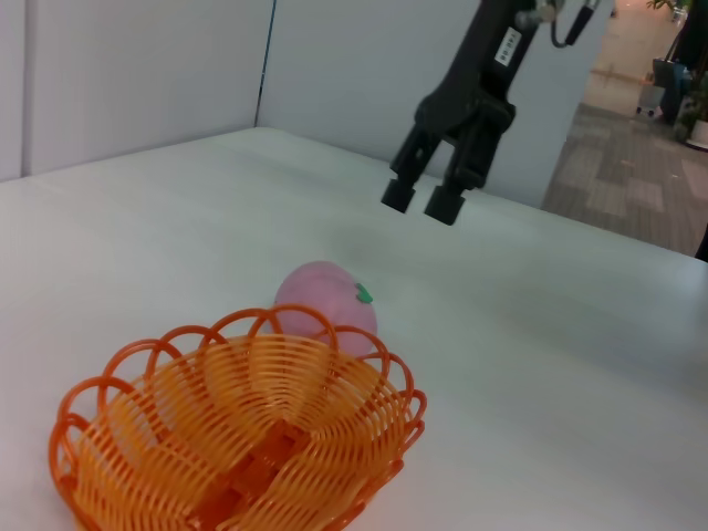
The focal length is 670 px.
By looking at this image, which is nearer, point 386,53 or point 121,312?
point 121,312

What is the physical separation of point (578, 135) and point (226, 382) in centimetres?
399.6

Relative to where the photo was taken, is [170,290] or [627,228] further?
[627,228]

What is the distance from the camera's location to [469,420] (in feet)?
1.178

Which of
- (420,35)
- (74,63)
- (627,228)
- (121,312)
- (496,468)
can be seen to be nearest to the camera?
(496,468)

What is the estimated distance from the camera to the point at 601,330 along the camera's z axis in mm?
504

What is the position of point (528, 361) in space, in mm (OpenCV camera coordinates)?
(117, 60, 435)

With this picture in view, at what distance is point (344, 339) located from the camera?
0.359 m

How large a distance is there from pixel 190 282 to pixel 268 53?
0.493 metres

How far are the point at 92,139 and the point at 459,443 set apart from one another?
0.427m

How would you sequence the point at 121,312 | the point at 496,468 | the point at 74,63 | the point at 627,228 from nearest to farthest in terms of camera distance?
the point at 496,468 < the point at 121,312 < the point at 74,63 < the point at 627,228

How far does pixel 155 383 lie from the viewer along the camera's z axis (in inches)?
11.36

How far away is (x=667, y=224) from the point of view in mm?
2699

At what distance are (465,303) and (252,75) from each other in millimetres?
459

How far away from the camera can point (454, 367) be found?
1.337 ft

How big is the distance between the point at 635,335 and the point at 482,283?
11.8 cm

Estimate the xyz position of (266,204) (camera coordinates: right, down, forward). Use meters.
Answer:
(-0.072, -0.058, 0.601)

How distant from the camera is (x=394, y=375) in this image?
1.257 ft

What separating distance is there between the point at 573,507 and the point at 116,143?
1.639ft

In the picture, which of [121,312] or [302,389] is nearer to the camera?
[302,389]

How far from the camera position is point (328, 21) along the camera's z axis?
0.812m

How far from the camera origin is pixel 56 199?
0.511 metres

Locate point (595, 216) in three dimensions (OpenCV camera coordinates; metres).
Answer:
(0.947, -0.199, 2.581)
